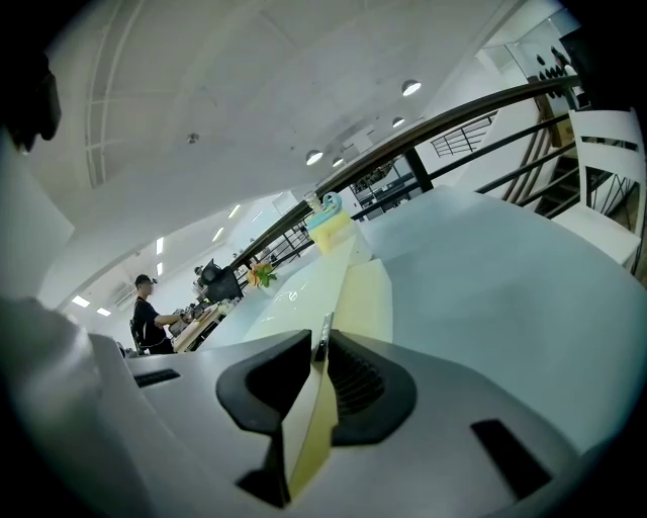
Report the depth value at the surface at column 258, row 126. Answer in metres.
Around 2.637 m.
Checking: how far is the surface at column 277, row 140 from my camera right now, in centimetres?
Around 337.5 cm.
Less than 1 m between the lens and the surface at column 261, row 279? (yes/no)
Yes.
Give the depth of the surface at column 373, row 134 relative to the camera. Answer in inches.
Around 185.0 in.
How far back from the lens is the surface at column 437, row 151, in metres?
Around 4.348 m.
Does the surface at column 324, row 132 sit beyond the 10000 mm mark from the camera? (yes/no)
No.
